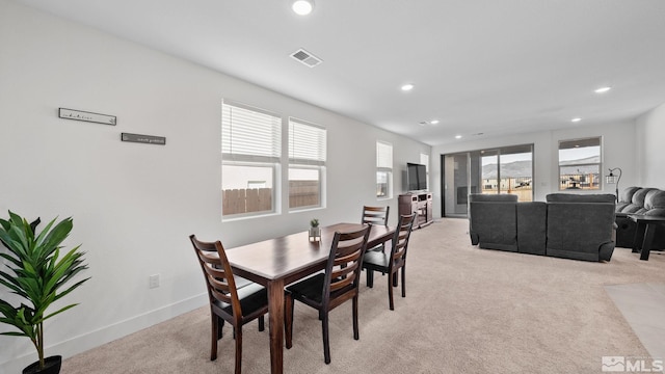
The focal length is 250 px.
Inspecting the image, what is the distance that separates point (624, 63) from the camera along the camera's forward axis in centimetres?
286

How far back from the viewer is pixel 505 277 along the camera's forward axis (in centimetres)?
327

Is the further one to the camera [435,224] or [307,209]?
[435,224]

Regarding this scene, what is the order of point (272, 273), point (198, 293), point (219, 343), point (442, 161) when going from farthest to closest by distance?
point (442, 161)
point (198, 293)
point (219, 343)
point (272, 273)

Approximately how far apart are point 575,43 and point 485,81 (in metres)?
0.95

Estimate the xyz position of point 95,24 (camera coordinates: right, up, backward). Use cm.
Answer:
(-188, 129, -201)

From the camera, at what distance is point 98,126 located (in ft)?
6.75

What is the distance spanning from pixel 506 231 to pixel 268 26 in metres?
4.74

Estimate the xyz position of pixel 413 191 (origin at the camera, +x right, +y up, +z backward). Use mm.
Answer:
(2293, -133, -7211)

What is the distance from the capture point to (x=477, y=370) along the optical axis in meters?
1.68

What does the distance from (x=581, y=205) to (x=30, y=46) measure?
6353mm

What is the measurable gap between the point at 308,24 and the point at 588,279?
432 centimetres

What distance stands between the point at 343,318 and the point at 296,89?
110 inches

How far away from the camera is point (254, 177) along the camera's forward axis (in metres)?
3.32

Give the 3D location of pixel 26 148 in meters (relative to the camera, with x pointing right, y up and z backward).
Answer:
(-2.14, 0.27, -1.77)

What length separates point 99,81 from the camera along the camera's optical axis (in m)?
2.06

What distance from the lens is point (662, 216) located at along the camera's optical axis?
3873 millimetres

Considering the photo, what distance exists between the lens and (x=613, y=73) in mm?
3109

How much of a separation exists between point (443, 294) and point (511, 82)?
9.42 feet

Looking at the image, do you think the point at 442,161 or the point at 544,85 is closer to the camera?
the point at 544,85

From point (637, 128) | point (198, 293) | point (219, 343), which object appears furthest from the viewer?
point (637, 128)

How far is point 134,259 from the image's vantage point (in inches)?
87.6
